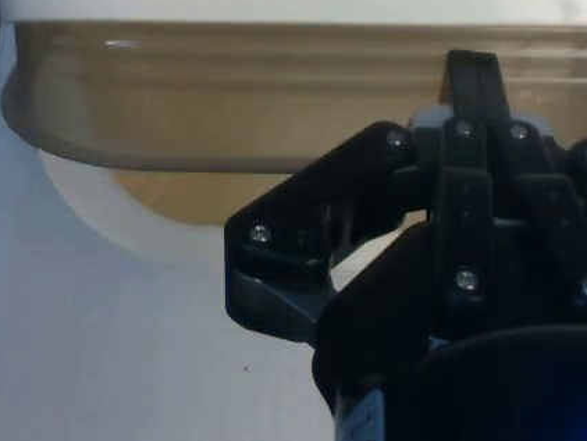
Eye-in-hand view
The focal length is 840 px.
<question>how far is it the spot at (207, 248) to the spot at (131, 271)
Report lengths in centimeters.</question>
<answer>approx. 17 cm</answer>
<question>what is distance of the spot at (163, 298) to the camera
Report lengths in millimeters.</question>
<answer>approx. 560 mm</answer>
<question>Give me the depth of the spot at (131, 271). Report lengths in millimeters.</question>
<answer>approx. 556 mm</answer>
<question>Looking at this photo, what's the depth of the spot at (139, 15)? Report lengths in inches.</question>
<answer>approx. 10 in</answer>
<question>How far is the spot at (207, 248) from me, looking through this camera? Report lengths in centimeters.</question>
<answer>approx. 40 cm</answer>
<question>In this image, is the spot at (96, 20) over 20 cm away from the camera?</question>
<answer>yes</answer>
